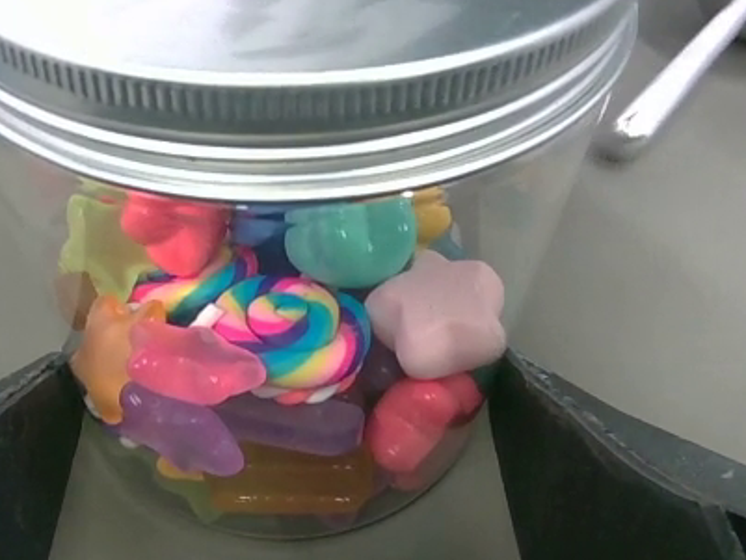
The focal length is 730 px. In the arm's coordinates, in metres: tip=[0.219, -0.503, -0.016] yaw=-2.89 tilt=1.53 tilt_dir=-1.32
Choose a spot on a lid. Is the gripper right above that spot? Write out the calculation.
Lid: pixel (198, 12)
Where the gripper would land: (280, 368)
Error right in the picture ≈ -0.004 m
Error up in the picture ≈ -0.008 m (measured in the arm's xy plane; from this camera angle, the point appears above the landing spot)
Picture right, in the arm's axes = (cos(yaw), sin(yaw)) = (cos(-2.89), sin(-2.89)) = (-0.969, -0.249)
Picture up, in the arm's axes = (-sin(yaw), cos(yaw)) = (0.249, -0.969)
Move = error right · picture right + error up · picture up = -0.004 · (-0.969, -0.249) + (-0.008) · (0.249, -0.969) = (0.002, 0.009) m
Goal = tip + move = (0.219, -0.503) + (0.002, 0.009) = (0.221, -0.494) m
Distance to move = √(0.002² + 0.009²) = 0.009 m
Lined up (within 0.02 m)? 0.009 < 0.02, so yes
